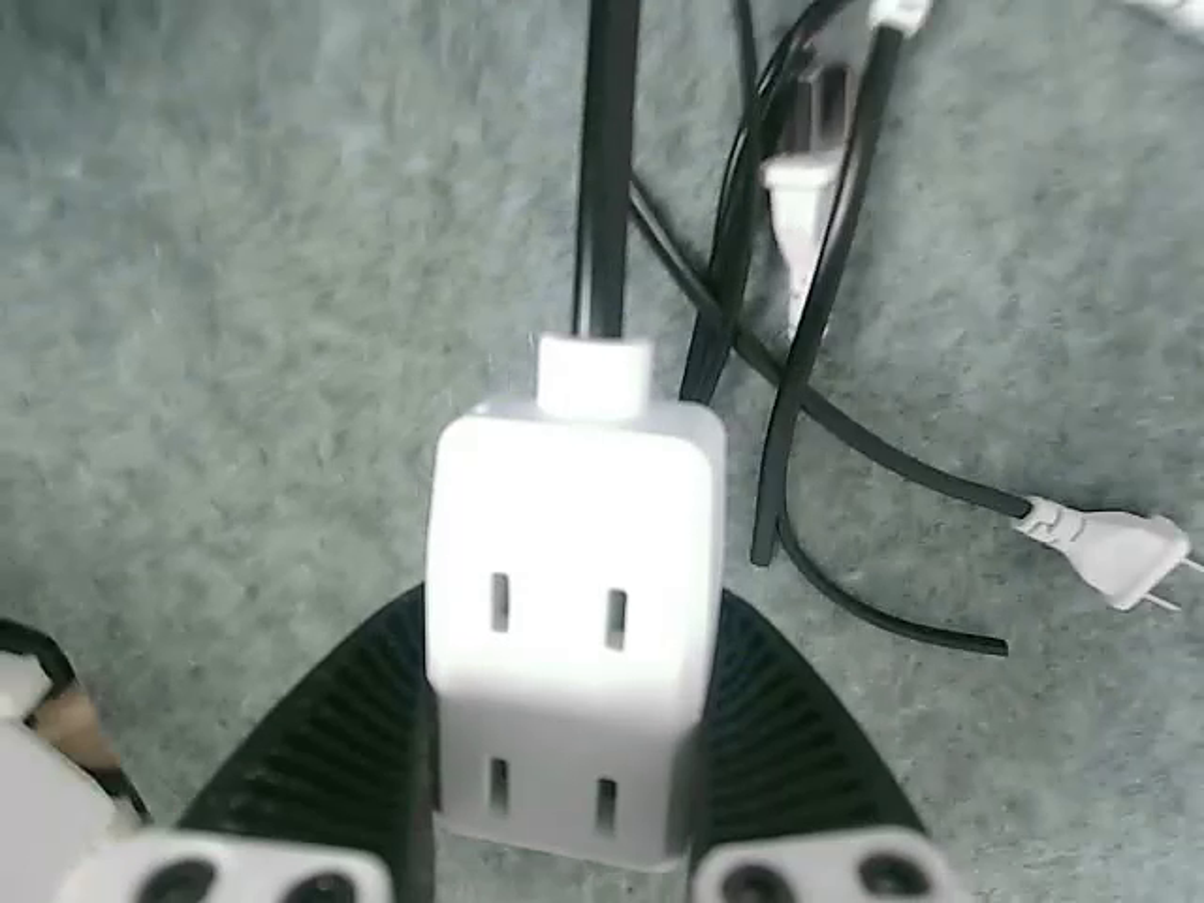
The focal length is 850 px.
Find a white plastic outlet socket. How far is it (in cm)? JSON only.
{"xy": [574, 544], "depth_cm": 10.0}
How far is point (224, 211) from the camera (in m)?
0.18
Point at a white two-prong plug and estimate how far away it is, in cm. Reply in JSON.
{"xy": [1110, 552], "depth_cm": 21.2}
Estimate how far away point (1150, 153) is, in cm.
17.9
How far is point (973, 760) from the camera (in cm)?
25.4
